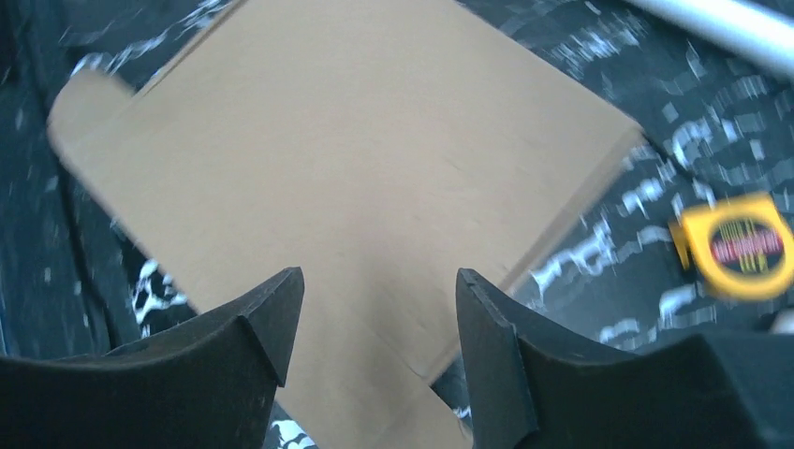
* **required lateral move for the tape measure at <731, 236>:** right
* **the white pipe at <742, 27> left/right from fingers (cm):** 24.2 right
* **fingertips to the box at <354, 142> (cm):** 11.5
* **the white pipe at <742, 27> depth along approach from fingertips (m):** 0.191
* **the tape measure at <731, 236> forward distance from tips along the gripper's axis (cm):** 6.6
